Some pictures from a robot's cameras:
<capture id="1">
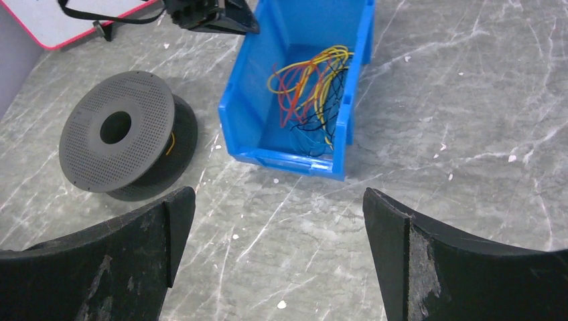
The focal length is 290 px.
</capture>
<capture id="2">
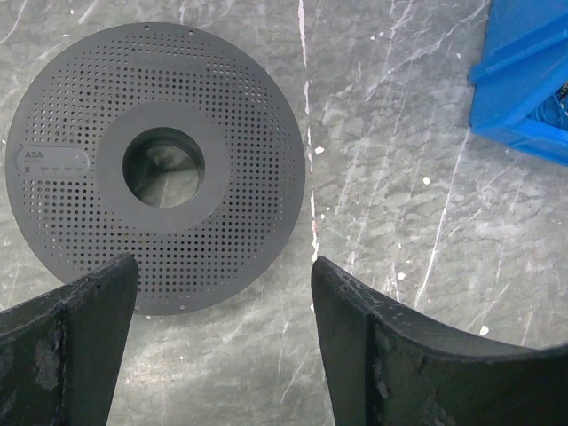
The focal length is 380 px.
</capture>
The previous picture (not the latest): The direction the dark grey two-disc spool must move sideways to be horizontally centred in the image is right.
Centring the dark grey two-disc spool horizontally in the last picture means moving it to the right.
